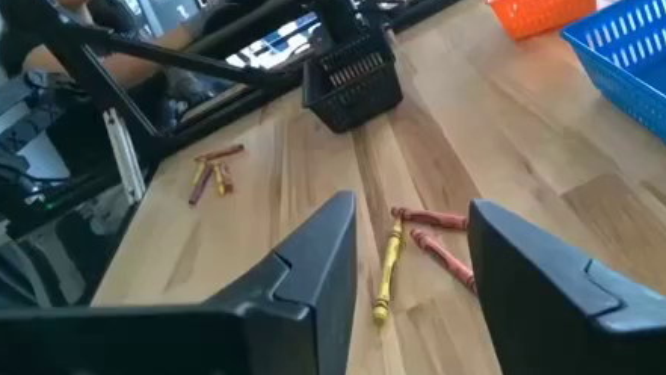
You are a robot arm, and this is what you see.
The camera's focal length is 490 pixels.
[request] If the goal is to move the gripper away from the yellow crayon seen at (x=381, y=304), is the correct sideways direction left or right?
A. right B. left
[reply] A
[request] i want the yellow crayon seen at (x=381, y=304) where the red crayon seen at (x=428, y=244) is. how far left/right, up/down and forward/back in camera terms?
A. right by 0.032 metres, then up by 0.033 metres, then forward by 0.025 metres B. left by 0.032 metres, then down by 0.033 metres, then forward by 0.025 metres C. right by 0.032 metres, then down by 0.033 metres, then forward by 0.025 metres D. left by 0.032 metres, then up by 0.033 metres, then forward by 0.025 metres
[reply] A
